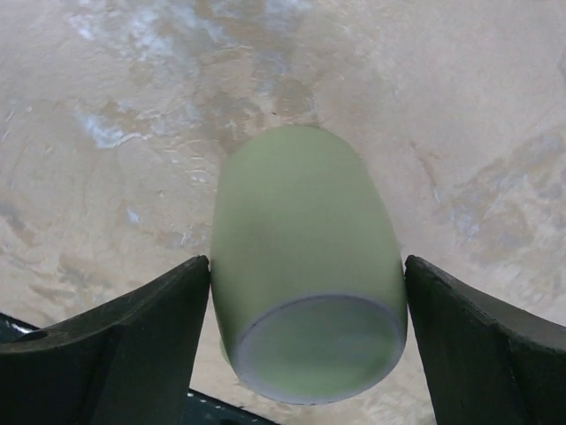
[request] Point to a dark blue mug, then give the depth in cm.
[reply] I can't tell, because I don't see any dark blue mug.
[request] is the point at column 226, row 154 closer than 40 centimeters to the camera
[reply] yes
[request] what depth is the pale green mug at pixel column 303, row 266 at
I need it in cm. Tell me briefly.
[reply] 11.3 centimeters.
